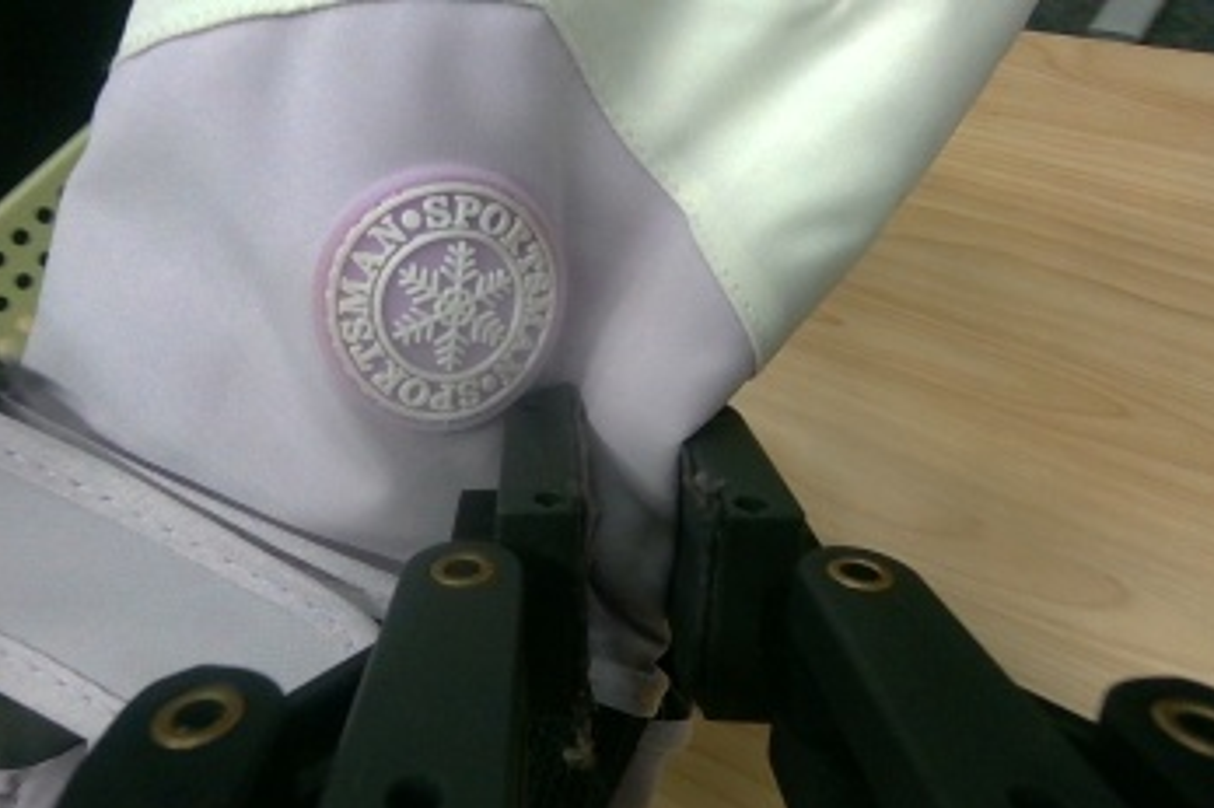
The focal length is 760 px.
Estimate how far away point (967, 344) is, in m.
0.284
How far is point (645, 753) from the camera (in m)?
0.097
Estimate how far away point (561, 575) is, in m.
0.078
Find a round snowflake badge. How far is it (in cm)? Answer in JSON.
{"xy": [446, 295], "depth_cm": 8.9}
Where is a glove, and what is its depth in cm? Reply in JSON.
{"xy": [379, 348], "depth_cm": 9.0}
